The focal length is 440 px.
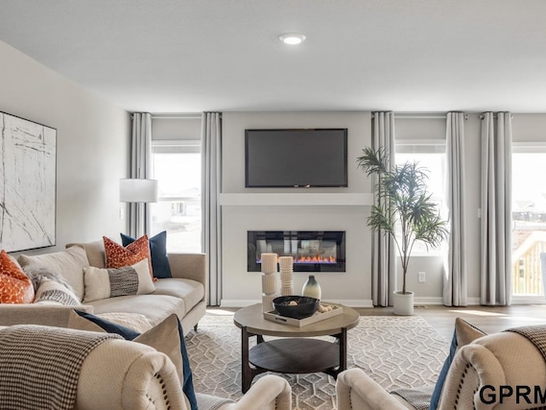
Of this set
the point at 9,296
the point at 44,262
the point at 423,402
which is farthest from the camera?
the point at 44,262

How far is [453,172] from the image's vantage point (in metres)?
5.45

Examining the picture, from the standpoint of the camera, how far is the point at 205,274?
14.6 feet

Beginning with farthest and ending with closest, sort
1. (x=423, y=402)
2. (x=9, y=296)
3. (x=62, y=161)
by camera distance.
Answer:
(x=62, y=161), (x=9, y=296), (x=423, y=402)

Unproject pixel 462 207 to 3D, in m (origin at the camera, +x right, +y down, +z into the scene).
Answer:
(2.36, 0.04, 5.41)

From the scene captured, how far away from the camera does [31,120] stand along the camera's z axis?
3523mm

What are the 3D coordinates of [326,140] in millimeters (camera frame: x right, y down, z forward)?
(673, -804, 5464)

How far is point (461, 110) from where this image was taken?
5402 millimetres

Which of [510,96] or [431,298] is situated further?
[431,298]

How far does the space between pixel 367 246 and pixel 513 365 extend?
460 cm

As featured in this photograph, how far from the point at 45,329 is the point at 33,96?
3.10 meters

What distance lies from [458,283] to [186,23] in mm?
4394

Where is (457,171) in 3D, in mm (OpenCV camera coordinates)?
(2313, -422, 5442)

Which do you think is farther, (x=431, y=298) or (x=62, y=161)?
(x=431, y=298)

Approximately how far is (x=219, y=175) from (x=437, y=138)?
2.83 meters

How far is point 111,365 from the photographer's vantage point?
908 mm

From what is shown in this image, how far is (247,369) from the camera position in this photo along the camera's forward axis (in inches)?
115

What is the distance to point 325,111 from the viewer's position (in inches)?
215

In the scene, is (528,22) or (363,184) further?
(363,184)

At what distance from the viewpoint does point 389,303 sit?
18.0 ft

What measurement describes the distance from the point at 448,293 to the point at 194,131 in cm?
384

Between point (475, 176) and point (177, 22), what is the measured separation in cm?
427

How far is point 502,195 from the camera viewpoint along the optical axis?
5.41m
